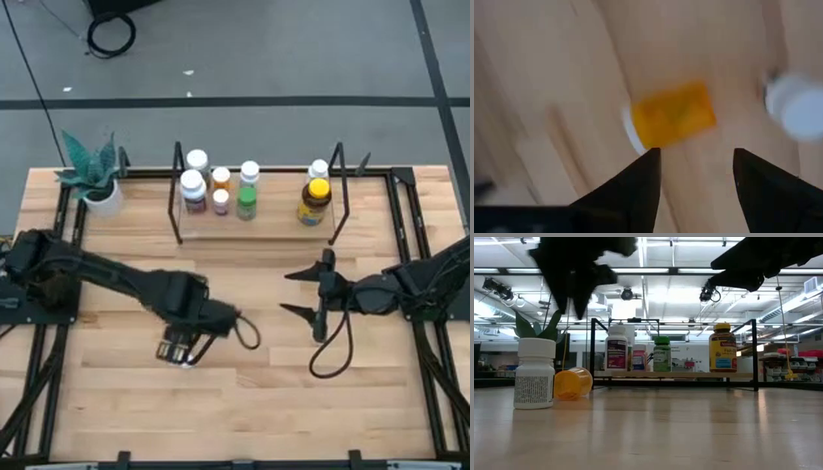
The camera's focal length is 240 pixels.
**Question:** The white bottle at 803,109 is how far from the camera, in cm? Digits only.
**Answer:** 15.3

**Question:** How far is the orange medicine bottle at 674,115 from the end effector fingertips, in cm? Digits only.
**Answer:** 8.9

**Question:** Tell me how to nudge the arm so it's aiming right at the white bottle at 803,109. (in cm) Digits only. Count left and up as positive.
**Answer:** [-6.8, 0.9]

